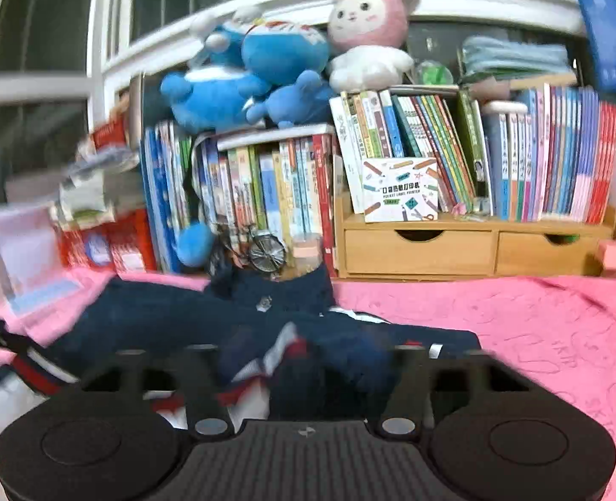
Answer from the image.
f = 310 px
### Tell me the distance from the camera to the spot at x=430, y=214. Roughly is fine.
17 inches

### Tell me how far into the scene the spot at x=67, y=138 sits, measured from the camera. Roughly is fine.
24 inches

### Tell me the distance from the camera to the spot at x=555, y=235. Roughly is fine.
15 inches

